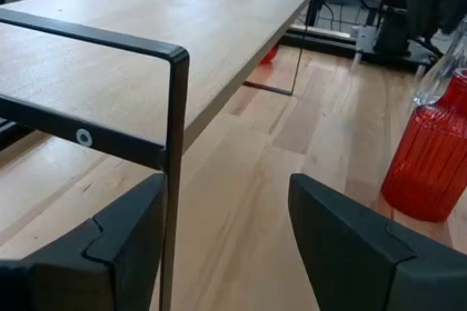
Question: How much lateral travel brings the tool tip in line with the vase near (448, 136)?
(a) right 183 millimetres
(b) left 183 millimetres
Answer: (a)

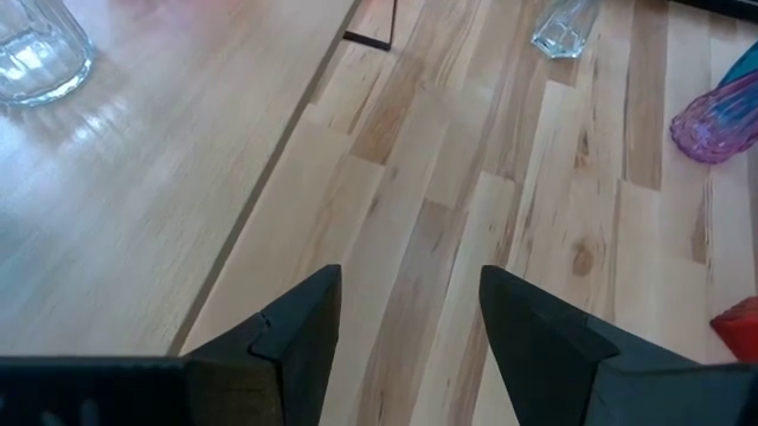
Question: How much lateral travel brings the tool tip in line with the ribbed pink vase near (714, 128)?
(a) right 319 millimetres
(b) left 319 millimetres
Answer: (a)

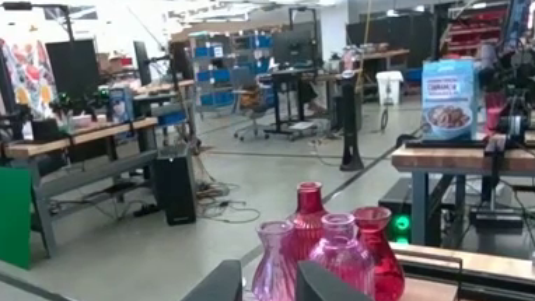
Question: How much lateral travel brings the tool tip in line with the purple vase near (275, 275)?
(a) right 30 millimetres
(b) left 30 millimetres
Answer: (a)

